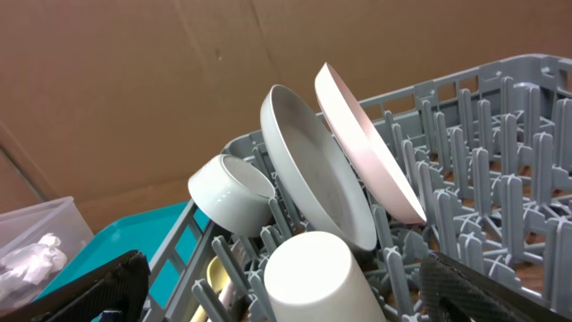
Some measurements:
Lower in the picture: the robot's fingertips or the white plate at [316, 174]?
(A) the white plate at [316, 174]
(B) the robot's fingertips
(B)
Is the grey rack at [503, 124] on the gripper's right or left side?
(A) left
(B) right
(B)
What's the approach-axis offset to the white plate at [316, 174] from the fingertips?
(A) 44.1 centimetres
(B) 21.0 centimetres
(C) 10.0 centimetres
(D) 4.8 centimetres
(B)
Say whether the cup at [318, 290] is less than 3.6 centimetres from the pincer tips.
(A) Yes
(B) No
(B)
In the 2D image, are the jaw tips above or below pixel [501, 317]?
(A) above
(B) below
(A)
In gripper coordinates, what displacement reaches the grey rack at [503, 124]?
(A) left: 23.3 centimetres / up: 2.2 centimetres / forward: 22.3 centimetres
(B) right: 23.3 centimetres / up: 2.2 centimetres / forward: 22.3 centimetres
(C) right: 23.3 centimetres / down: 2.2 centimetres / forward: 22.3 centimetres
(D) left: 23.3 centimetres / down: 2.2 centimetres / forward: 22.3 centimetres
(C)
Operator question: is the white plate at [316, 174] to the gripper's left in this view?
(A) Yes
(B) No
(B)
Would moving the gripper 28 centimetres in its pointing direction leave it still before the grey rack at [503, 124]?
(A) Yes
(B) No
(B)
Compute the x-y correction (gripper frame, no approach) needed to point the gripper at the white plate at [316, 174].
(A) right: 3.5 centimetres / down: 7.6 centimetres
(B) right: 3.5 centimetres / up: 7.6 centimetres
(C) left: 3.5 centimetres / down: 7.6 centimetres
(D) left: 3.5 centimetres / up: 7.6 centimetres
(A)
